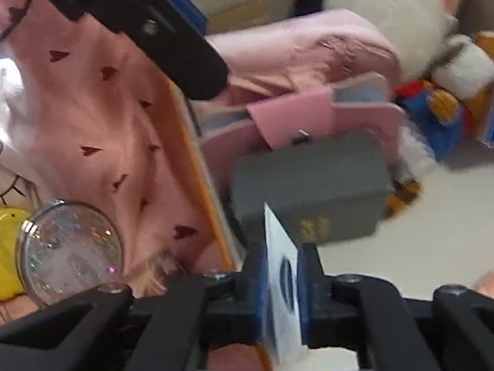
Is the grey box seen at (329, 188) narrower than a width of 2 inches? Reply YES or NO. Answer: NO
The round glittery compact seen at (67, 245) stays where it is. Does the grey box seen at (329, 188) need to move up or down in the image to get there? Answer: down
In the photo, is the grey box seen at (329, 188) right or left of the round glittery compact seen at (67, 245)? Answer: right
